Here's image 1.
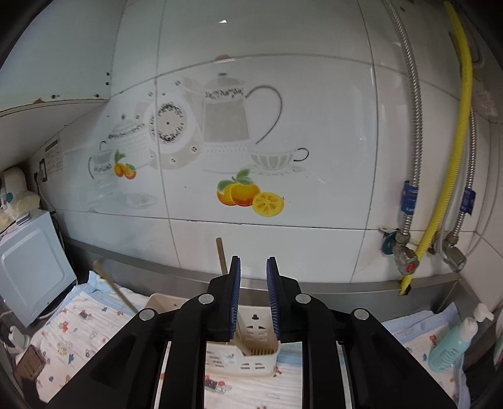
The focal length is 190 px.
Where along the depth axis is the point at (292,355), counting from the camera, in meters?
around 0.281 m
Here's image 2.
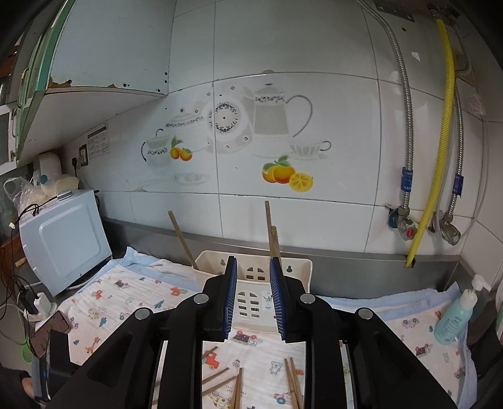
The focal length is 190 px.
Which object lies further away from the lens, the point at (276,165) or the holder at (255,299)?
the point at (276,165)
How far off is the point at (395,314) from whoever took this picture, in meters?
around 0.301 m
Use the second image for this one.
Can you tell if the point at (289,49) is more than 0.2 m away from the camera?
yes
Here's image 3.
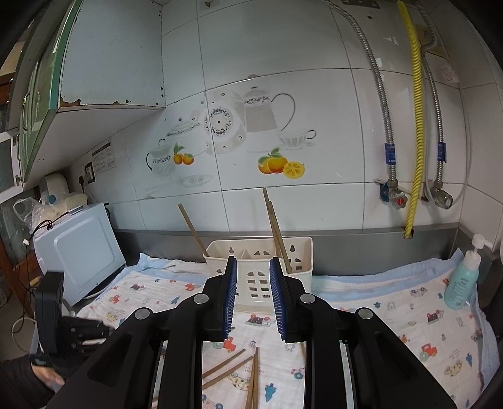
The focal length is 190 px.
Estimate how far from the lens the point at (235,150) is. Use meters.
around 0.418 m
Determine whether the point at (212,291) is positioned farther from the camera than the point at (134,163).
no
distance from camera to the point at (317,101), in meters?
around 0.328 m
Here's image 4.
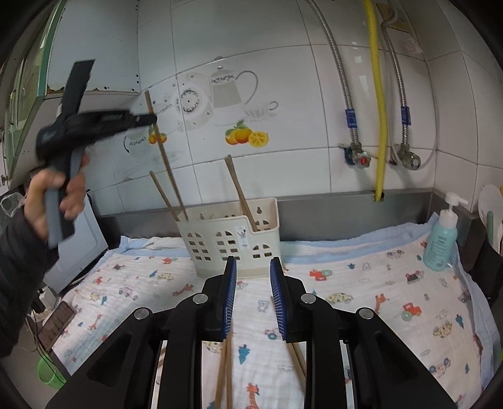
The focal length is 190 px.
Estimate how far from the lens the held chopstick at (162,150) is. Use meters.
around 0.464 m
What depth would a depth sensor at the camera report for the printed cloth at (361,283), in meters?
around 0.300 m
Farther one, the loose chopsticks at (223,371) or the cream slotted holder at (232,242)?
the cream slotted holder
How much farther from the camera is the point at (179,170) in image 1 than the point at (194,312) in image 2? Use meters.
0.217 m
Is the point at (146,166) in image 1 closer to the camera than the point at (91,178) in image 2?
yes
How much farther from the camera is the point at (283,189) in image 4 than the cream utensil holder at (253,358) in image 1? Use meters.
0.252 m
